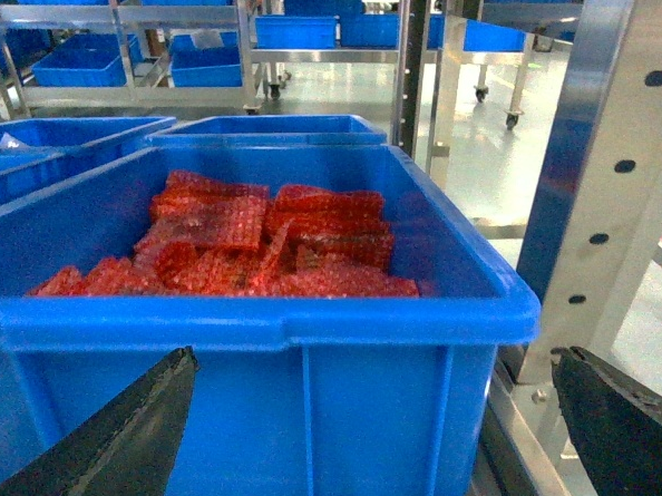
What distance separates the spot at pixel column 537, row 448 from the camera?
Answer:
Seen from the camera, the spot at pixel column 537, row 448 lies at a depth of 30.3 centimeters.
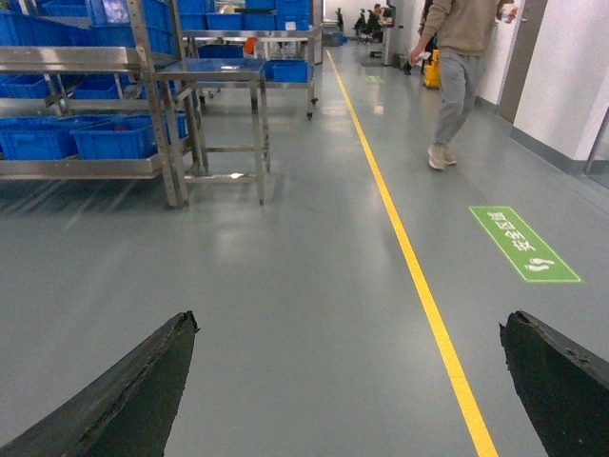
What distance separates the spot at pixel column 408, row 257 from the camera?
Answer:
Seen from the camera, the spot at pixel column 408, row 257 lies at a depth of 188.1 centimeters.
